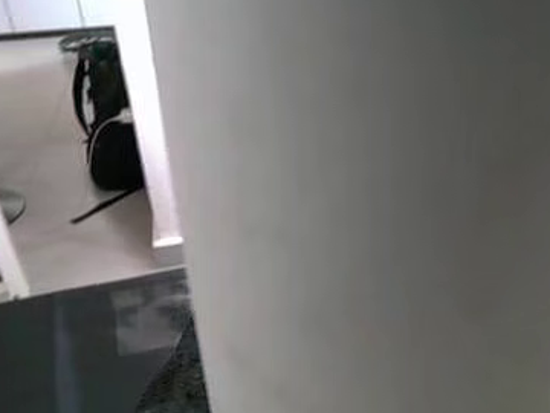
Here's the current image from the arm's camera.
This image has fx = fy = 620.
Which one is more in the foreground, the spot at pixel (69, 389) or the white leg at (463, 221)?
The white leg at (463, 221) is nearer the lens.
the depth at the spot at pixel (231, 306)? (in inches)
About 2.4 in.
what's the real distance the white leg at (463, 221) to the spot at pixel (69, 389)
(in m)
About 0.241 m.
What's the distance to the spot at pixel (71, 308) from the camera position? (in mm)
I'd estimate 304 mm.
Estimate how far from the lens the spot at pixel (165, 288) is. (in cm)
That's 31.3 cm.
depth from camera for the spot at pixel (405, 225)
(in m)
Maybe 0.050 m.
